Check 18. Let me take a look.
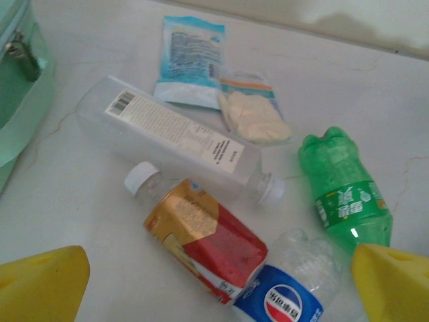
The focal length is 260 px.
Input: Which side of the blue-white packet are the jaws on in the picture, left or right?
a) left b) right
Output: b
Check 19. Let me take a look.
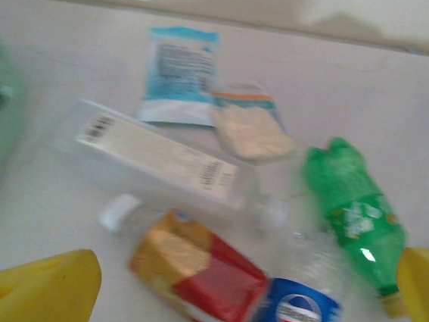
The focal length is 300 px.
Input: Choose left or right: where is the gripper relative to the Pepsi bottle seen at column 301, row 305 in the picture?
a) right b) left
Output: b
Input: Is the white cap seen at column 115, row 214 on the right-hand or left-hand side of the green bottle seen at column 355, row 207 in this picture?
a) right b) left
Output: b
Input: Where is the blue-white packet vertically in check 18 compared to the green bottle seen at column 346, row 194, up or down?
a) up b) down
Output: a
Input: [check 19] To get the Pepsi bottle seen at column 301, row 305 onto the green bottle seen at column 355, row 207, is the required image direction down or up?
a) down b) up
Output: b
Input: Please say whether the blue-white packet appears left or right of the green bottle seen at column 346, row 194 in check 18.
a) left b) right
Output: a
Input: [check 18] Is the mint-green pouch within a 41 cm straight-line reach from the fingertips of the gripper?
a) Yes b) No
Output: a
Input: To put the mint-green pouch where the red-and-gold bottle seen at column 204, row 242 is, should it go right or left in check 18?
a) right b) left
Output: a
